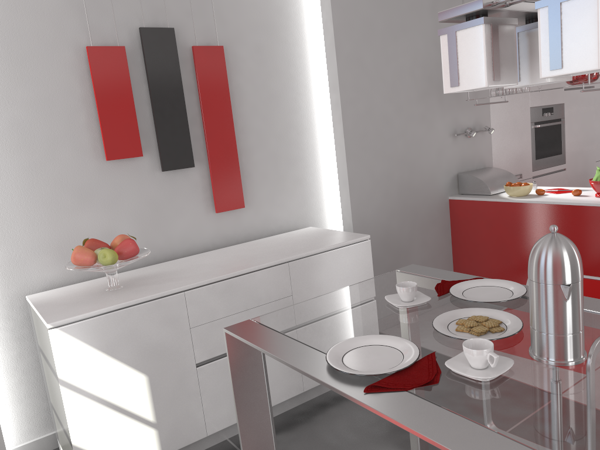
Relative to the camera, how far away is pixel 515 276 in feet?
12.7

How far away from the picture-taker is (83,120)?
2.79m

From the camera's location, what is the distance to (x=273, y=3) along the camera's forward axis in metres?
3.40

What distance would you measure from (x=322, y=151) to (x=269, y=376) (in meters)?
1.67

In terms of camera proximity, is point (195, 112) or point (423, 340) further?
point (195, 112)

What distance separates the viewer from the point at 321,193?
148 inches

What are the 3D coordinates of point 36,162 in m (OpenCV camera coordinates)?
(-1.36, -0.32, 2.68)

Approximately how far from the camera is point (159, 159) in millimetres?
3047

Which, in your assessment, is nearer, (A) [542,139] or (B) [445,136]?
(B) [445,136]

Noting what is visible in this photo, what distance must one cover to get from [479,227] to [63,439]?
3.14 m

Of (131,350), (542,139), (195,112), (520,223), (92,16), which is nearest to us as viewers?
(131,350)

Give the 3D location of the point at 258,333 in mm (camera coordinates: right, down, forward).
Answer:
(-115, 301, 1445)

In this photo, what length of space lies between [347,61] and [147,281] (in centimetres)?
199

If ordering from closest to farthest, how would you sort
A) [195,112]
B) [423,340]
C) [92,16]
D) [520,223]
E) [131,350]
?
[423,340]
[131,350]
[92,16]
[195,112]
[520,223]

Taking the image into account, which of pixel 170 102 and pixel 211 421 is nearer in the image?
pixel 211 421

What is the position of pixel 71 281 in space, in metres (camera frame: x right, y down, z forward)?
(-1.24, 0.31, 2.82)

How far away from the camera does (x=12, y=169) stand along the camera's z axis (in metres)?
2.62

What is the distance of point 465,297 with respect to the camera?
60.2 inches

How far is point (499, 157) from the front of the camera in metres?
4.59

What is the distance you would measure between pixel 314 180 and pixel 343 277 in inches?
36.5

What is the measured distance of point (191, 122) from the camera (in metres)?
3.14

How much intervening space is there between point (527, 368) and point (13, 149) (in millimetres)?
2546

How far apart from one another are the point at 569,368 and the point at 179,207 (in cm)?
248
